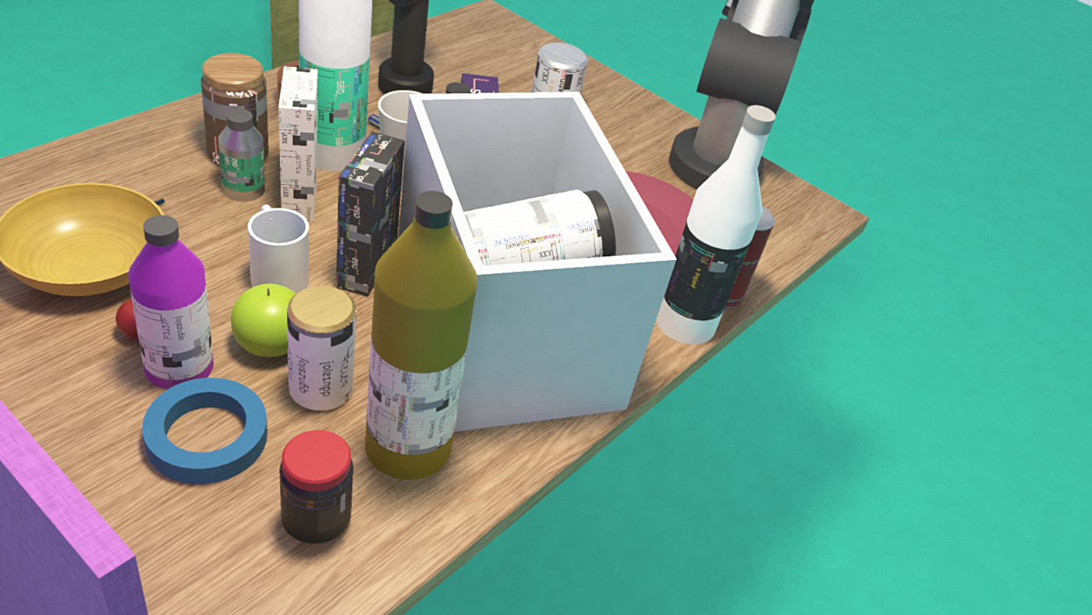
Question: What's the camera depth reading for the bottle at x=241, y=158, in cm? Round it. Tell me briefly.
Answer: The bottle at x=241, y=158 is at a depth of 118 cm.

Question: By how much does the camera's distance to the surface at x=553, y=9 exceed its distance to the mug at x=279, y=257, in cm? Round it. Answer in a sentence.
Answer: Subtracting the depth of the mug at x=279, y=257 from that of the surface at x=553, y=9 gives 258 cm.

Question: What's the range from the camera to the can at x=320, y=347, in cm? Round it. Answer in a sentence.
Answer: The camera is separated from the can at x=320, y=347 by 93 cm.

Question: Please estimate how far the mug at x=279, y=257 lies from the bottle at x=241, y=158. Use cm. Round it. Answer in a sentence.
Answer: Between the mug at x=279, y=257 and the bottle at x=241, y=158, the distance is 19 cm.

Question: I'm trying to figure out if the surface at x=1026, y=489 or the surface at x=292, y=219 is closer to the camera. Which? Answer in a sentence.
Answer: In the depth comparison of the surface at x=1026, y=489 and the surface at x=292, y=219, the closer one is the surface at x=292, y=219.

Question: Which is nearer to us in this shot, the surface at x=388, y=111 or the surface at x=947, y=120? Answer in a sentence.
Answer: Between the surface at x=388, y=111 and the surface at x=947, y=120, the lens is nearest to the surface at x=388, y=111.

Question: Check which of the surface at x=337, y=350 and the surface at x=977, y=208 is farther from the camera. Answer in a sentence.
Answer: Between the surface at x=337, y=350 and the surface at x=977, y=208, the greater distance from the camera belongs to the surface at x=977, y=208.

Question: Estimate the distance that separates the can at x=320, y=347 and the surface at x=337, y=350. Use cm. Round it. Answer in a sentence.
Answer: The real-world distance between the can at x=320, y=347 and the surface at x=337, y=350 is approximately 2 cm.

